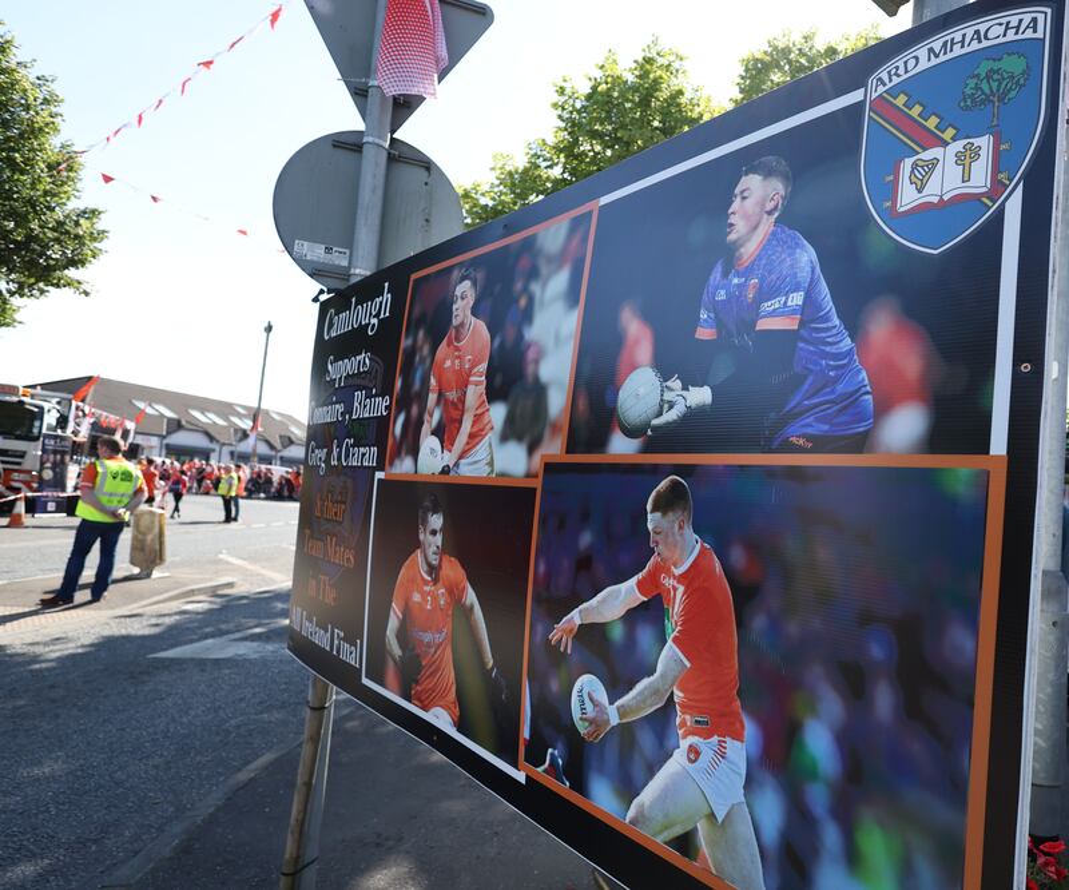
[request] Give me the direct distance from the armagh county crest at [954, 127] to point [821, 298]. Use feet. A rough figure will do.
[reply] Looks like 1 ft.
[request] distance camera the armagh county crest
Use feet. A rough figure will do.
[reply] Looks like 6 ft.
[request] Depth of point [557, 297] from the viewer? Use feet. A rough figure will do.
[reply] Estimated at 8 ft.
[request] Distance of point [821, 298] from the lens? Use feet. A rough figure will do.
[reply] The depth is 6 ft.
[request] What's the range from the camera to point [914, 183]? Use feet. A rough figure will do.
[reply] Its depth is about 6 ft.
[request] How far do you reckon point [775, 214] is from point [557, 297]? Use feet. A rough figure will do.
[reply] Roughly 2 ft.
